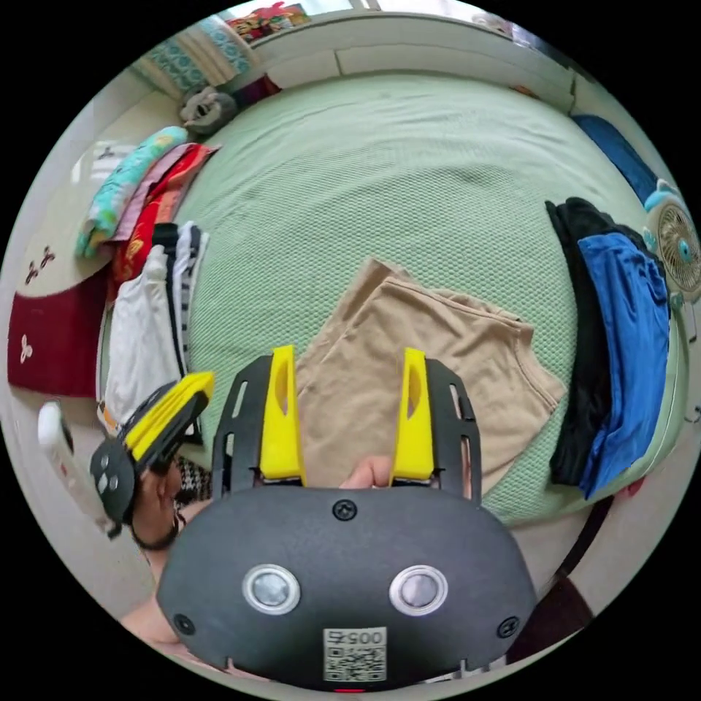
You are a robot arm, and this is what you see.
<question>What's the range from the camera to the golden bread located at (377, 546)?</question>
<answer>I don't see the golden bread anywhere in the frame.</answer>
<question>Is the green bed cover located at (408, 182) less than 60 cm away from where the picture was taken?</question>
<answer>Yes</answer>
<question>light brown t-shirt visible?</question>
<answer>Yes</answer>
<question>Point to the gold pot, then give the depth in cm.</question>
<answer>I don't see a gold pot.</answer>
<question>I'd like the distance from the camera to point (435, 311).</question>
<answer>Approx. 25.2 cm</answer>
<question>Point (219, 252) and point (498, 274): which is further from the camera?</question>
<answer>Point (219, 252)</answer>
